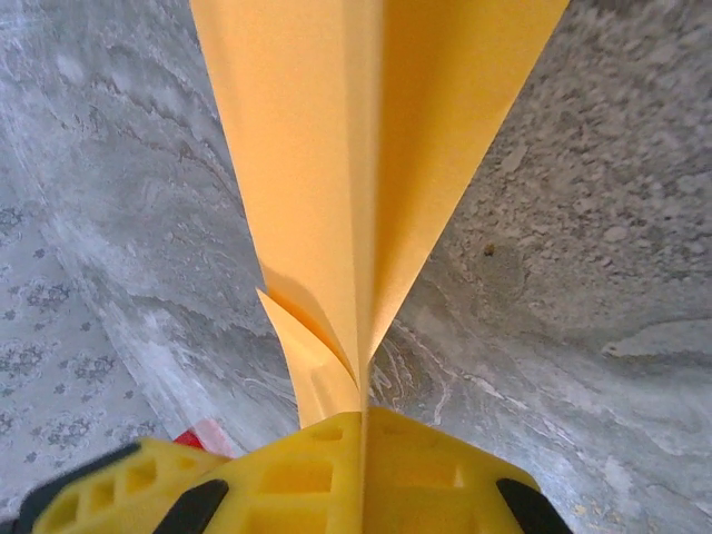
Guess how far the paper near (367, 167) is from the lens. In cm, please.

9.2

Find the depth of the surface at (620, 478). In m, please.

0.092

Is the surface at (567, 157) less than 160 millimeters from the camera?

Yes.

